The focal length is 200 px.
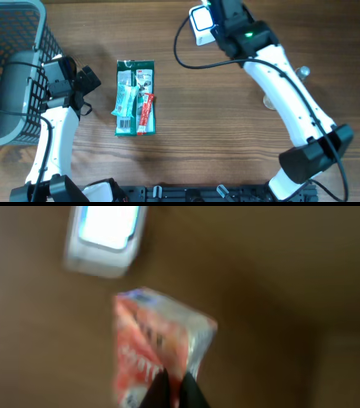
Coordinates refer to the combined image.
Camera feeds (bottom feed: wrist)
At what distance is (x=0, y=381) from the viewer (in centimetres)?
25.3

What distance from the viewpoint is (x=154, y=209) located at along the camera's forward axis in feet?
1.355

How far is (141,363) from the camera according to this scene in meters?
0.100

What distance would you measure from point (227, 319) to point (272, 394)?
256 mm

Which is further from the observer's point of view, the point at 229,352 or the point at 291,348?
the point at 291,348

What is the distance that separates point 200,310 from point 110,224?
9.90 inches

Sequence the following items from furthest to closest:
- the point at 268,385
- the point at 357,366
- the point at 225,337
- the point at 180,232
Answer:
the point at 357,366, the point at 268,385, the point at 225,337, the point at 180,232

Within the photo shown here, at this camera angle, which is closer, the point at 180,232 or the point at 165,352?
the point at 165,352

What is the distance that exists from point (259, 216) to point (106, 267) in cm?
28.2

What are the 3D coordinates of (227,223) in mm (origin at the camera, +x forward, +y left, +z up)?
(398, -94, 167)

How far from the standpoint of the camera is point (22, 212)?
28.7cm

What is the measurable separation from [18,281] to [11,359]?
0.109m

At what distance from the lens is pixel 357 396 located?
0.590m

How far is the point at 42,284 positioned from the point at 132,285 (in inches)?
5.55

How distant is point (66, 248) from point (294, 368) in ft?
2.215

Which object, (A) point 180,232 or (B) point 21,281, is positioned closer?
(B) point 21,281

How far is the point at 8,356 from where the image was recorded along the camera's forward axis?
0.260 meters

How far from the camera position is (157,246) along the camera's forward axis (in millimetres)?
406

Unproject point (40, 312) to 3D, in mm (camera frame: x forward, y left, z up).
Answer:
(286, 205, -8)

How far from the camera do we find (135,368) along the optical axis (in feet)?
0.336

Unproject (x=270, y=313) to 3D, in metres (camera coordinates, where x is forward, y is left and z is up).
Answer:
(0.584, -0.264, -0.018)

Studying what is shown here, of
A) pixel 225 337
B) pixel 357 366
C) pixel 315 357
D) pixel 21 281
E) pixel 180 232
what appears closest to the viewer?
pixel 21 281

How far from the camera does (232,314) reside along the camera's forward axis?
50.0 cm
